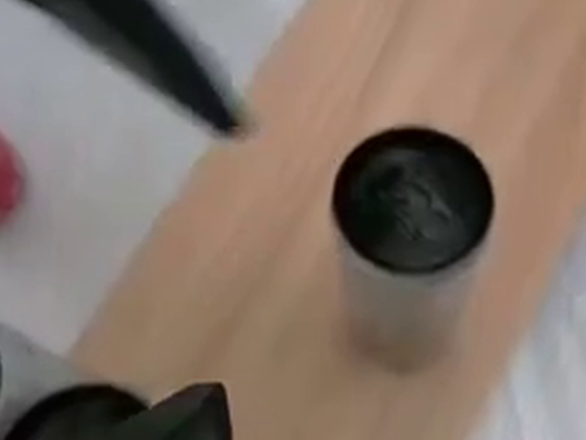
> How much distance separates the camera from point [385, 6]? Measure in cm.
48.2 cm
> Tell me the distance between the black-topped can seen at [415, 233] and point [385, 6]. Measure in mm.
244 mm
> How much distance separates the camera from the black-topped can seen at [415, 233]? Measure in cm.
27.4 cm
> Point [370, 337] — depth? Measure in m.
0.371 m
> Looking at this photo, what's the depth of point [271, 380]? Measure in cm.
40.6 cm
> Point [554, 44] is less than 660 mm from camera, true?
yes
